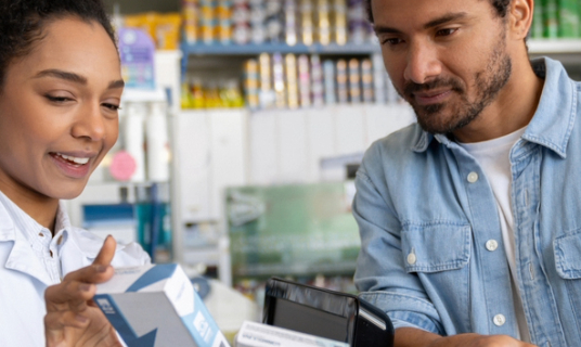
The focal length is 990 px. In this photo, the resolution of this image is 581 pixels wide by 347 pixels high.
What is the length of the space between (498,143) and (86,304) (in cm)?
79

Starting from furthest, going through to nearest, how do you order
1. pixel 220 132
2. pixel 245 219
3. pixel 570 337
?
1. pixel 220 132
2. pixel 245 219
3. pixel 570 337

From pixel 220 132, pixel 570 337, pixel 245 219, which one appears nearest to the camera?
pixel 570 337

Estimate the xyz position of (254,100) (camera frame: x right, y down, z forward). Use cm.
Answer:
(-28, -56, 770)

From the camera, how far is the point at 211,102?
7.79 meters

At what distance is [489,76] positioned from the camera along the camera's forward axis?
5.03ft

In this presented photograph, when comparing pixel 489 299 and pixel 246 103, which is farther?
pixel 246 103

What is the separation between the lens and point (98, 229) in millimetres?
4478

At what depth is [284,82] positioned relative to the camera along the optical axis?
777 centimetres

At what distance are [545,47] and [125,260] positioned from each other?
638 cm

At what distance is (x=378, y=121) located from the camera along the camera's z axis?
7623 mm

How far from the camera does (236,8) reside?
25.8ft

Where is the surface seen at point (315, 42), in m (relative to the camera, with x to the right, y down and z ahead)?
(0.21, -1.03, 7.88)

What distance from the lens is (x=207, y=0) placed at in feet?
25.7

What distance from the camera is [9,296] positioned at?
151cm

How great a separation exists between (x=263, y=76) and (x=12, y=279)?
628cm

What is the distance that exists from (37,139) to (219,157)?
5.85 m

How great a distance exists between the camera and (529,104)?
5.32 feet

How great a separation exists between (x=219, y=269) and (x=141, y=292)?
4659mm

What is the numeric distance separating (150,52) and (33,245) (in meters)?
3.26

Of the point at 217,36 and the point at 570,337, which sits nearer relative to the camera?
the point at 570,337

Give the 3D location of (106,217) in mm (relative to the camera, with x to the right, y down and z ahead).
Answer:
(-840, 203, 4573)

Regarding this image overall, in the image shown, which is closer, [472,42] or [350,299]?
[350,299]
